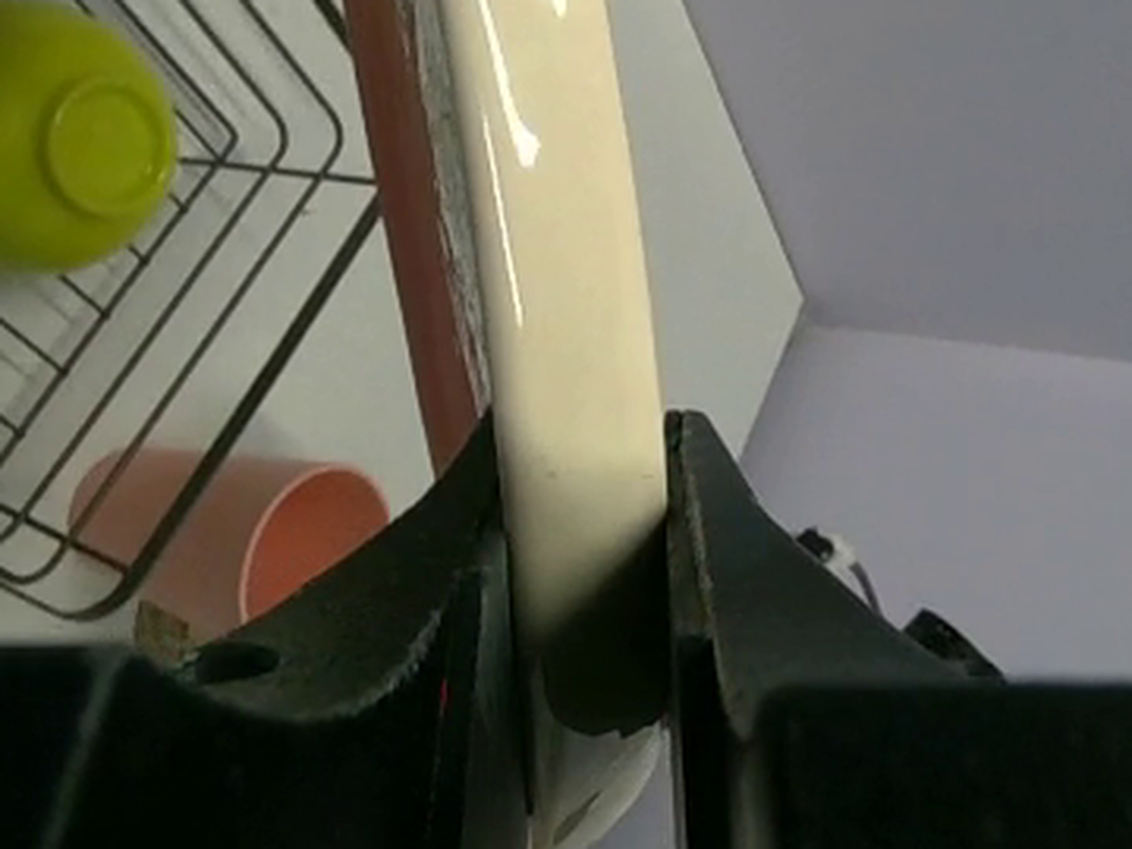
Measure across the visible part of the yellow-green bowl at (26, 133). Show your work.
Physical span ≈ 10.0 cm
Edge pixels: (26, 1), (26, 268)
Span in the image = 268 − 1 = 267 px
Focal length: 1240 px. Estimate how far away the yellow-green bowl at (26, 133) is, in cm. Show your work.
Depth = focal length × physical span / span in the image = 1240 × 10.0 / 267 = 46.4 cm
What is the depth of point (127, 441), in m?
0.575
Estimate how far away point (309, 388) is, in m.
0.675
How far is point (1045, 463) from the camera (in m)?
1.082
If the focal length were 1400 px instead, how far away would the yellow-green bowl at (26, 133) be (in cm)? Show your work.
Depth = focal length × physical span / span in the image = 1400 × 10.0 / 267 = 52.4 cm
